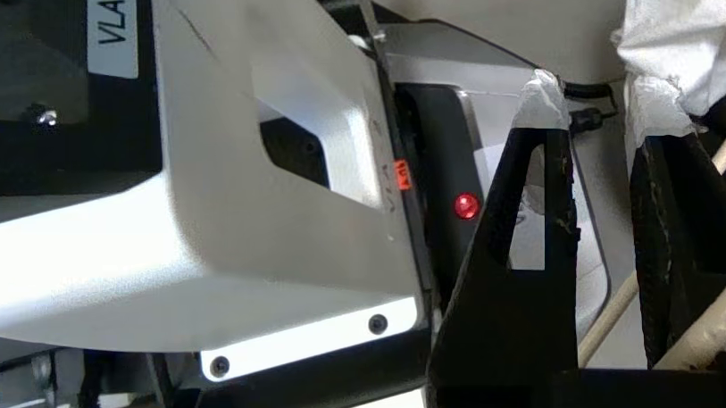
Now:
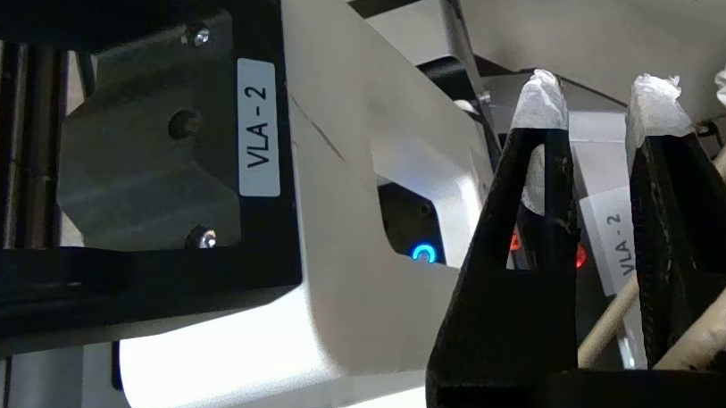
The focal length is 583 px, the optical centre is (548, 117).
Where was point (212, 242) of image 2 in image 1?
[52, 122]
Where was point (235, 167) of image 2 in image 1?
[82, 41]
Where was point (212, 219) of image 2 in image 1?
[53, 95]
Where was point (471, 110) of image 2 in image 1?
[364, 46]
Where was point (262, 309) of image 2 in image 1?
[114, 198]
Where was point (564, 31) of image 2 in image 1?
out of view
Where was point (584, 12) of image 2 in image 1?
out of view
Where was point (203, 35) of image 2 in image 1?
out of view
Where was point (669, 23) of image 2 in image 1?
out of view
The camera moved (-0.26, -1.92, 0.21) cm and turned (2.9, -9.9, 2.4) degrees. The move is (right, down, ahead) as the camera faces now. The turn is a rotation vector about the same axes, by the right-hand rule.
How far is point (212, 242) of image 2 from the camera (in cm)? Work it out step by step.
Same point in image 1: (52, 122)
Lens distortion: small
Without the rotation = (52, 122) rotated by (-2.9, 9.9, -2.4) degrees = (205, 166)
Shift in y = 166 - 242 = -76 px
Pixels from centre = 166 - 117 = 49 px
Depth = (focal length * move down - pixels from centre * move ahead) / shift = (583 * (-1.92) - 49 * 0.21) / (-76) = (-1119.36 - 10.29) / (-76) = -1129.65 / (-76) = 14.9 cm
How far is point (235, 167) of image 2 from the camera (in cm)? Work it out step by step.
Same point in image 1: (82, 41)
Lens distortion: small
Without the rotation = (82, 41) rotated by (-2.9, 9.9, -2.4) degrees = (228, 93)
Shift in y = 93 - 167 = -74 px
Pixels from centre = 93 - 117 = -24 px
Depth = (focal length * move down - pixels from centre * move ahead) / shift = (583 * (-1.92) - (-24) * 0.21) / (-74) = (-1119.36 - (-5.04)) / (-74) = -1114.32 / (-74) = 15.1 cm
